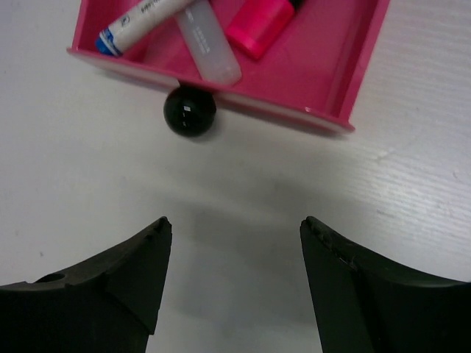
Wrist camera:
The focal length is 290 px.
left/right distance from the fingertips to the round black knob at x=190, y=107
Roughly 0.9 inches left.
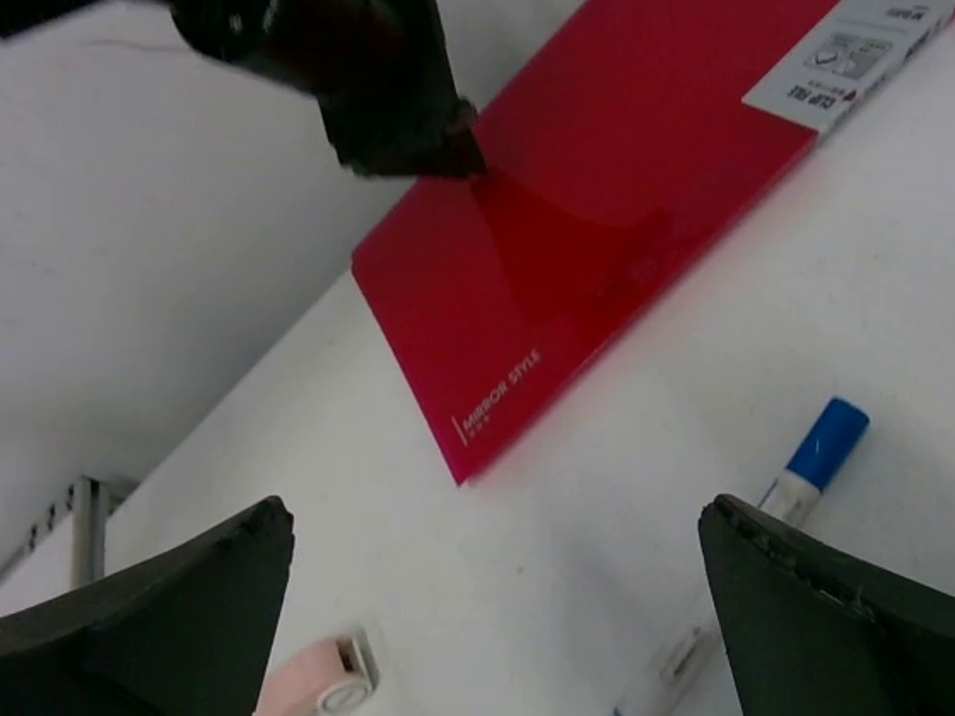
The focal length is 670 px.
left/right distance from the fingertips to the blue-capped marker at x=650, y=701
Roughly 2.1 inches right.
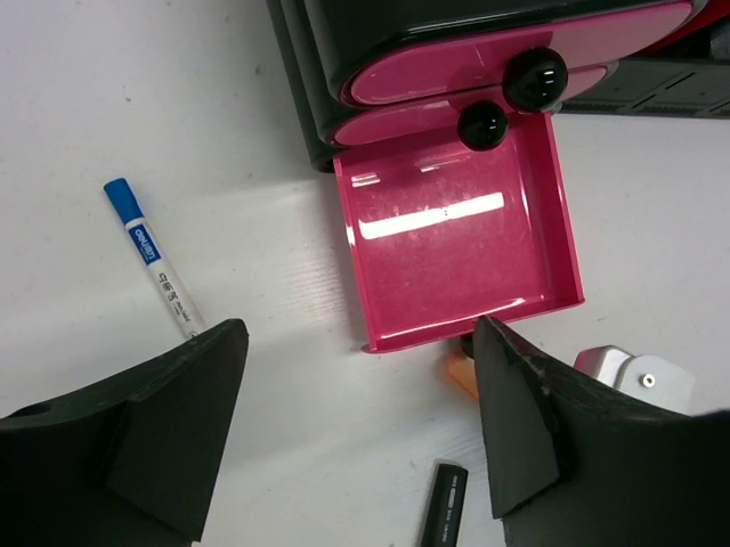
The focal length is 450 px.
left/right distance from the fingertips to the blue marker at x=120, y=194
Roughly 6.4 inches left.
